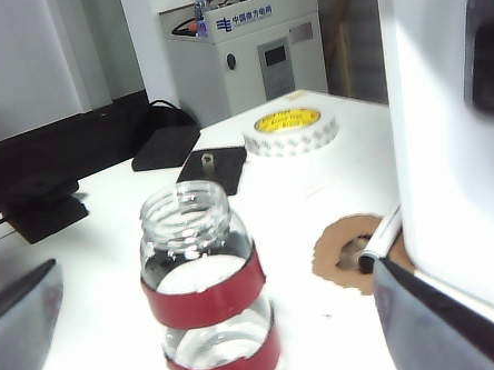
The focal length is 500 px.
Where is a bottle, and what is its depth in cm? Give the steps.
Location: (201, 270)
Endpoints: (156, 317), (263, 281)
Size in the image = √((263 − 156)² + (317 − 281)²) = 113 px
Physical size ≈ 5.8 cm
Distance = focal length × physical size / size in the image = 500 × 5.8 / 113 = 25.7 cm
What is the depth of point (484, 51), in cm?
25.2
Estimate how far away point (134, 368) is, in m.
0.338
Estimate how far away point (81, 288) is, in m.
0.439
